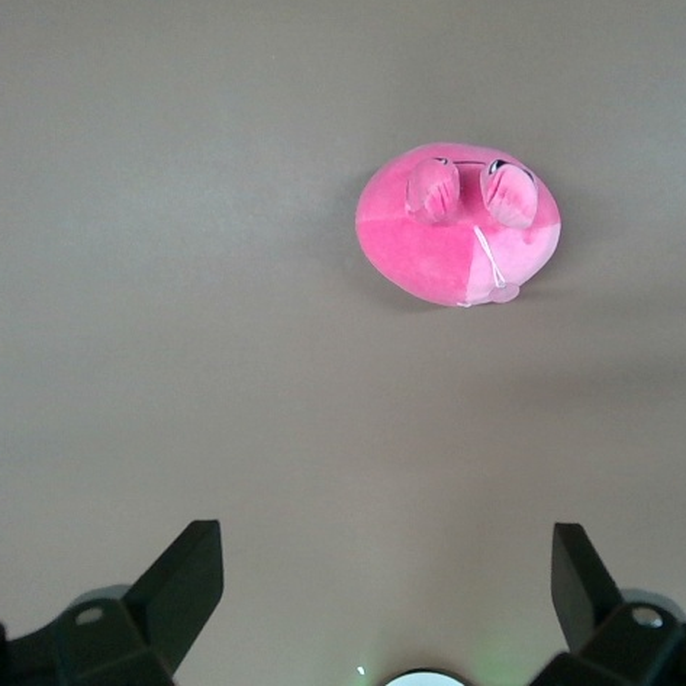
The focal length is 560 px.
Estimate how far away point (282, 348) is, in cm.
63.4
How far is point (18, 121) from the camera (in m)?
0.594
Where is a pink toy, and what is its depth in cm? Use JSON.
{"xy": [459, 226], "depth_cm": 46.0}
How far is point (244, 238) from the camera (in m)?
0.613
